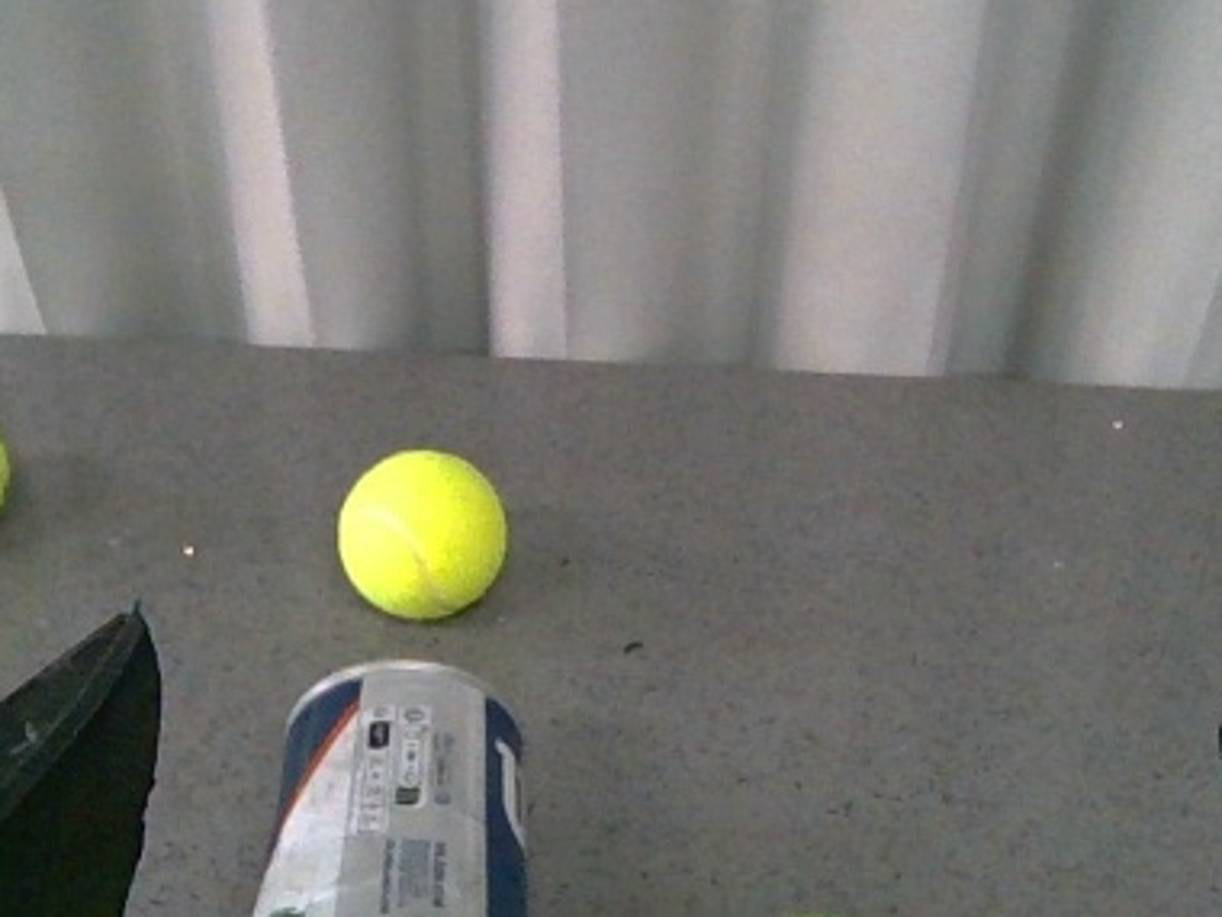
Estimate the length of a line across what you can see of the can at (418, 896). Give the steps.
Actual size ≈ 7.2 cm
Endpoints: (258, 896), (525, 896)
Apparent size = 525 − 258 = 267 px
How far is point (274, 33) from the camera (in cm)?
62.5
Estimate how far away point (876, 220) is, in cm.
67.2
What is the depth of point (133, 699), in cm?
9.4
